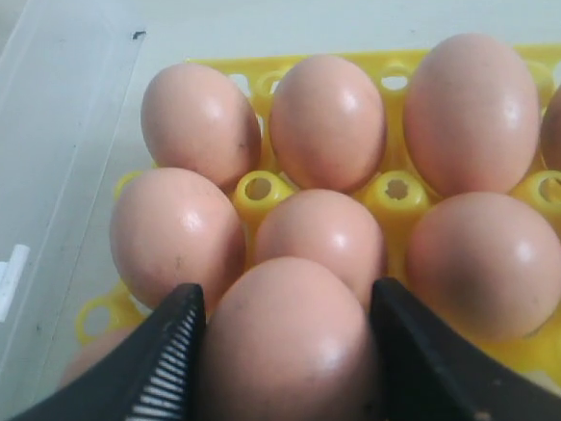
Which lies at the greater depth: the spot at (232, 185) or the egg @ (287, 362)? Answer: The spot at (232, 185)
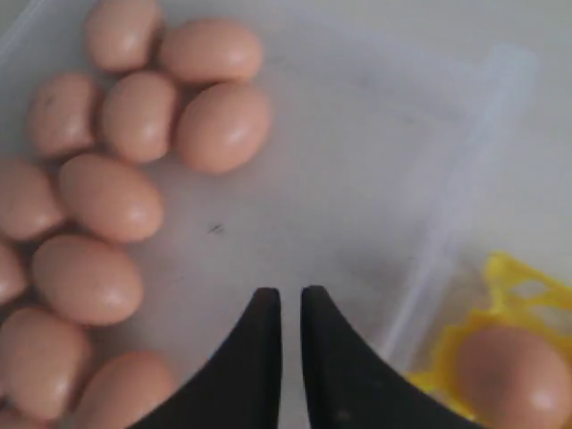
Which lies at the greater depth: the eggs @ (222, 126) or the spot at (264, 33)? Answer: The spot at (264, 33)
